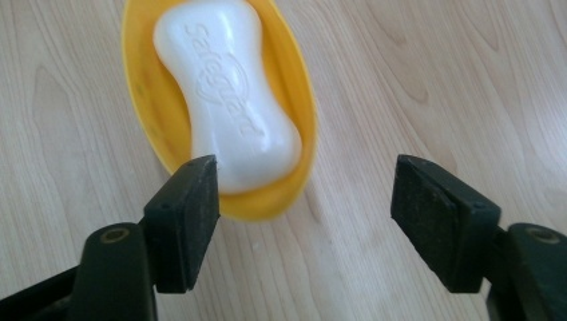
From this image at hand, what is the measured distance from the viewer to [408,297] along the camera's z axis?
0.575 feet

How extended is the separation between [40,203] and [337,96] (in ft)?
0.629

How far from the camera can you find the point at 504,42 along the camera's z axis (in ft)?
0.657

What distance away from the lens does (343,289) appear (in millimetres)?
174

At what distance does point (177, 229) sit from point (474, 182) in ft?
0.624

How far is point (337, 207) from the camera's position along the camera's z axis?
0.590ft

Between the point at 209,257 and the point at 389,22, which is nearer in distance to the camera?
the point at 209,257

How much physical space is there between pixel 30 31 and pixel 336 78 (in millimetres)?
197

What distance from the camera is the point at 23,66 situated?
180 millimetres

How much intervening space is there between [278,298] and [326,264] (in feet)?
0.115

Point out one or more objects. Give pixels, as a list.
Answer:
- yellow dish (294, 100)
- white soap bar (225, 94)

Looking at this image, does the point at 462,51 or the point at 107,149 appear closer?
the point at 107,149

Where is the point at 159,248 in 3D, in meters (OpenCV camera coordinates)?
(-0.028, 0.020, 0.067)

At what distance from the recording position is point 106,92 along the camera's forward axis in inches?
7.11

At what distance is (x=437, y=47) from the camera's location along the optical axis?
197mm

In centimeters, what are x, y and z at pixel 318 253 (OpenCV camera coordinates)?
(2.2, 5.6, 17.6)

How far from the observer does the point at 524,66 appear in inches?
7.82

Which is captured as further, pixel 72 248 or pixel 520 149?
pixel 520 149
